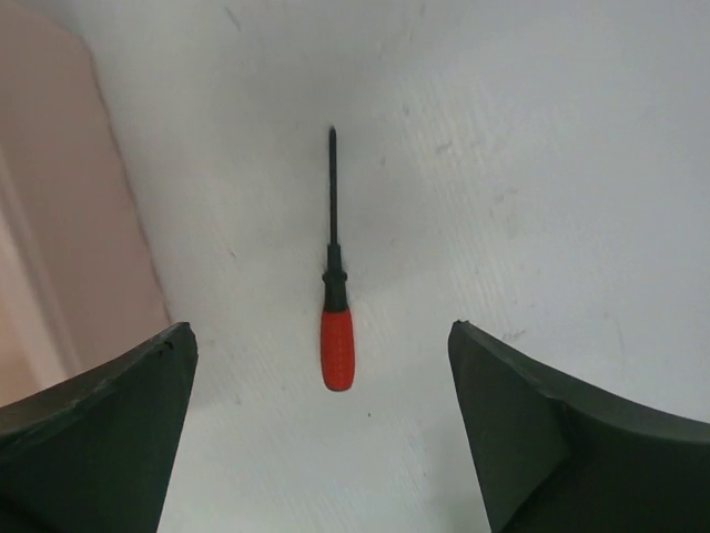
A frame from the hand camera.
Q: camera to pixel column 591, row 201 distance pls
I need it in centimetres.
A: 30 centimetres.
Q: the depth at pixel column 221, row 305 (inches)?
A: 12 inches.
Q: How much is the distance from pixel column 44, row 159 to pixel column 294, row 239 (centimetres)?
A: 15 centimetres.
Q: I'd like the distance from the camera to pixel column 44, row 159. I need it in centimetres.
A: 19 centimetres.
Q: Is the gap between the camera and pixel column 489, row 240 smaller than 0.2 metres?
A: Nope.
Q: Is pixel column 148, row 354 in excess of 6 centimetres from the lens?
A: Yep.
